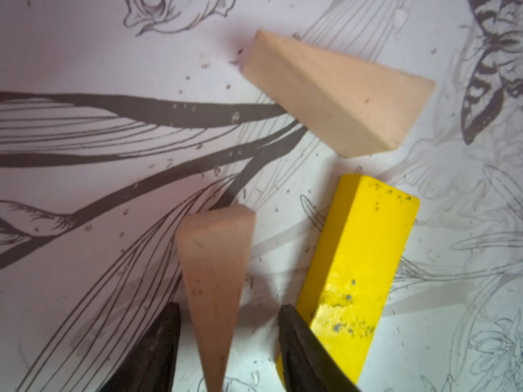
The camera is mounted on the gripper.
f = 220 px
**Find the gripper displacement, left-right and up-down in the camera view, that aligns it with the wooden wedge at pixel 358,102.**
42 millimetres to the right, then 80 millimetres up.

**Camera distance of the wooden wedge at pixel 358,102?**
Approx. 72 millimetres.

